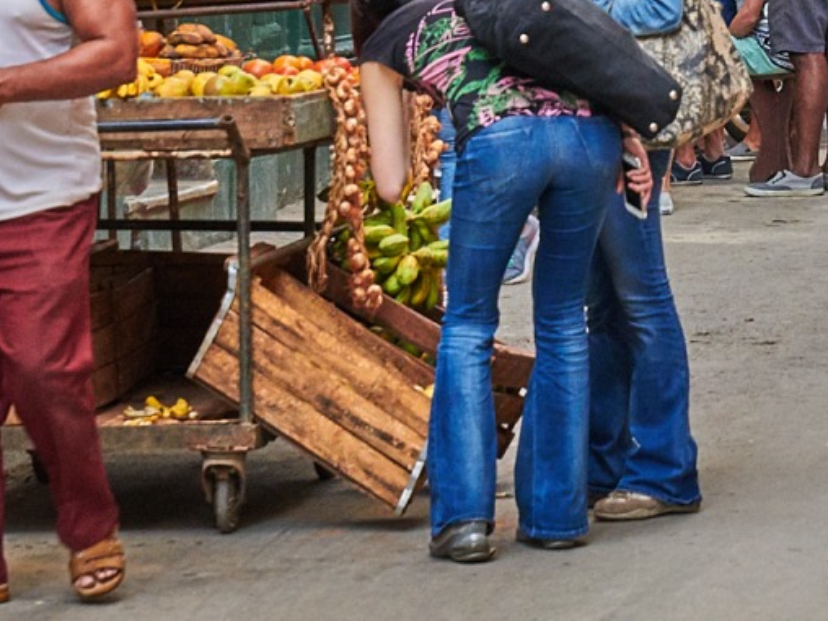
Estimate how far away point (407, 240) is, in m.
15.379
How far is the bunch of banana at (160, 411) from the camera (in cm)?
1454.1
